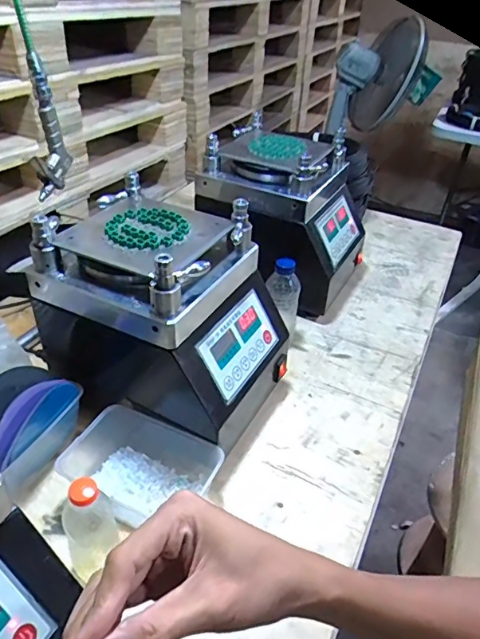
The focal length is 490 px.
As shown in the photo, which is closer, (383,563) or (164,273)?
(164,273)

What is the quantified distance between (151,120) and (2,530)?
1355 millimetres

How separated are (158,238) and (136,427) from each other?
0.821ft

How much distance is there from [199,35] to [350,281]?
3.233 ft

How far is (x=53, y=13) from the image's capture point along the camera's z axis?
3.480 feet

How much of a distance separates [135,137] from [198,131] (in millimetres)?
236

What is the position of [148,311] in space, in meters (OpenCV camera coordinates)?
(-0.102, -0.009, 0.554)

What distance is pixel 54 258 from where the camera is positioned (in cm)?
61.0

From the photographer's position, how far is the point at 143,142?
1.556 meters

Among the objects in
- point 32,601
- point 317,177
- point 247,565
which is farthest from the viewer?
point 317,177

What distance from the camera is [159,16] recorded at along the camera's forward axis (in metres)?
1.381

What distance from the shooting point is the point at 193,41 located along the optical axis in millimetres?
1532

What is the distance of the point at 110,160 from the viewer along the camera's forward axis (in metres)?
1.352

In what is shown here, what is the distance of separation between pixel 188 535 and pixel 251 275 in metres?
0.490

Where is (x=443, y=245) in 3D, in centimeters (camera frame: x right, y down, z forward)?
(53.0, -19.4, 128.7)

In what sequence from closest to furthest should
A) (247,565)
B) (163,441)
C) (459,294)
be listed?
(247,565) → (163,441) → (459,294)

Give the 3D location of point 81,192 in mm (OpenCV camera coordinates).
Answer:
(-398, -319, 1243)

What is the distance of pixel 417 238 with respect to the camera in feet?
4.374

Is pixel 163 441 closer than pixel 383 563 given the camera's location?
Yes

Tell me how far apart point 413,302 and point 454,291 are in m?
1.844

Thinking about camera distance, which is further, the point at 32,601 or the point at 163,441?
the point at 163,441

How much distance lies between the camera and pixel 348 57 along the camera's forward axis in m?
2.199

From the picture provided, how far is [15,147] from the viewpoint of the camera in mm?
1085
